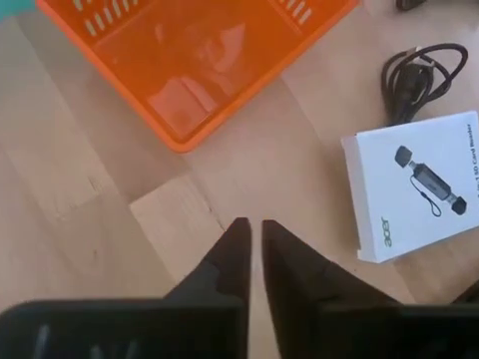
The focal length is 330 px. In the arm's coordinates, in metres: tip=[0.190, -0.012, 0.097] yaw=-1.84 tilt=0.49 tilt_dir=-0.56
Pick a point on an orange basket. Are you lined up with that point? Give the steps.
Orange basket: pixel (197, 50)
Spot straight below the gripper: (215, 225)
Offset right in the picture ≈ -0.014 m
Offset up in the picture ≈ 0.125 m
Picture right, in the arm's axes = (cos(yaw), sin(yaw)) = (cos(-1.84), sin(-1.84)) = (-0.266, -0.964)
Picture up, in the arm's axes = (-sin(yaw), cos(yaw)) = (0.964, -0.266)
Move = offset right · picture right + offset up · picture up = -0.014 · (-0.266, -0.964) + 0.125 · (0.964, -0.266) = (0.124, -0.020) m
Target = tip + move = (0.190, -0.012) + (0.124, -0.020) = (0.314, -0.032) m
Distance to move = √(0.124² + (-0.020)²) = 0.126 m
Lined up (within 0.02 m)? 0.126 ≥ 0.02, so no
